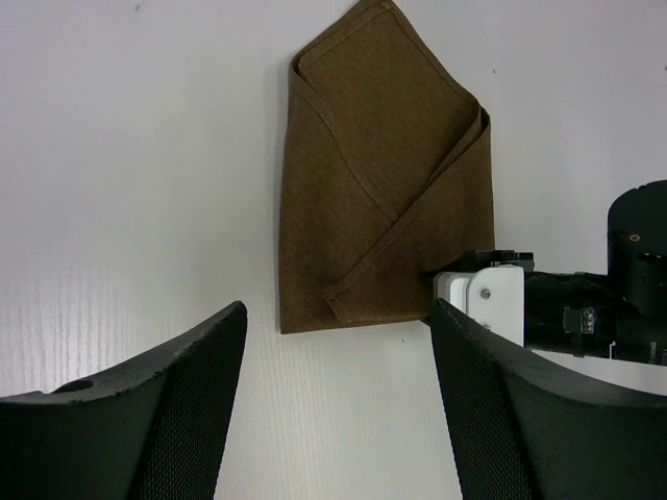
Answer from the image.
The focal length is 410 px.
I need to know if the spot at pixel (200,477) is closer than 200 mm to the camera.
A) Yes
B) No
A
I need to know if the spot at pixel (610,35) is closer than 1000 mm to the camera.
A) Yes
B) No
A
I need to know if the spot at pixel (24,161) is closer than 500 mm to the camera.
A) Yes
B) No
A
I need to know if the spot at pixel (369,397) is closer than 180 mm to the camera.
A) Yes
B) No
B
